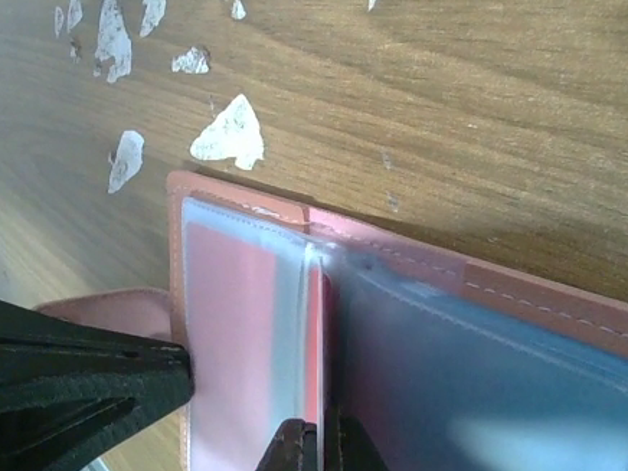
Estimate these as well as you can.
<question>Between point (255, 58) and point (143, 391), what's closest to the camera?</question>
<answer>Point (255, 58)</answer>
<question>So how far away from us is point (124, 445) in this picture? Use centimeters. Roughly is fine.</question>
<answer>24cm</answer>
<question>Check which of point (29, 441) and point (530, 79) is farther from the camera.</question>
<answer>Point (29, 441)</answer>
<question>Please tell me the depth of point (559, 244) as seen from the camera. Use centimeters. Roughly is fine.</question>
<answer>8cm</answer>
<question>Need depth of point (460, 415) from the camera. Use centimeters. Roughly is fine.</question>
<answer>10cm</answer>
<question>what's the real distance point (559, 244) to point (143, 391)
Use centimeters. Roughly is fine.</question>
<answer>12cm</answer>
<question>Can you estimate how far point (124, 445) is from point (255, 58)? Use centimeters. Roughly is fine.</question>
<answer>18cm</answer>
